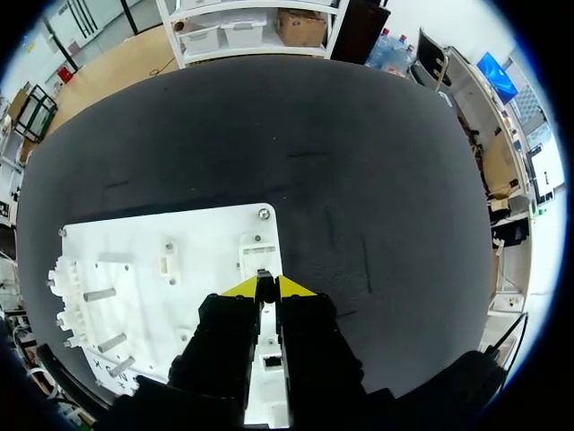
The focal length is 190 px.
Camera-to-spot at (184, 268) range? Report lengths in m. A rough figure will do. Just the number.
0.14
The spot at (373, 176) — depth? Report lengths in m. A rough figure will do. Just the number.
0.18
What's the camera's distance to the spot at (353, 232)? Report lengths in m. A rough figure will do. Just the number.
0.17
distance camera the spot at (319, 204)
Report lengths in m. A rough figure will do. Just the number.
0.17
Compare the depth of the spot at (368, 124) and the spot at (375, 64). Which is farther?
spot at (375, 64)
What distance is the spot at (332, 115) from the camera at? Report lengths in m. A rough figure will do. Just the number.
0.19
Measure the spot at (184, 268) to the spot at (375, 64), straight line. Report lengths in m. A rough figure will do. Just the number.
1.78
